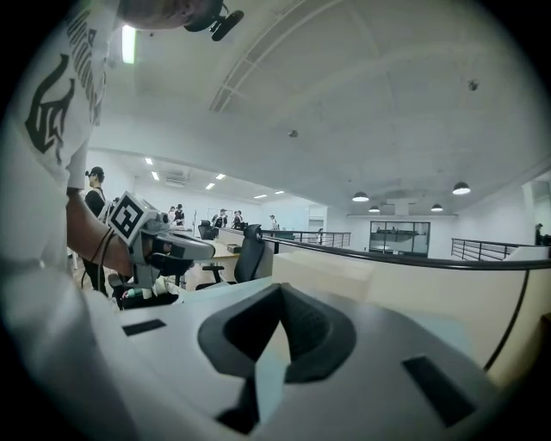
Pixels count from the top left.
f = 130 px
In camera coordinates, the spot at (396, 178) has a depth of 418 centimeters.
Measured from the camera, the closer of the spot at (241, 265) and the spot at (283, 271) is the spot at (283, 271).
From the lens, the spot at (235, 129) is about 245 centimeters away.
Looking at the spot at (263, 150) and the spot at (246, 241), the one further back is the spot at (263, 150).
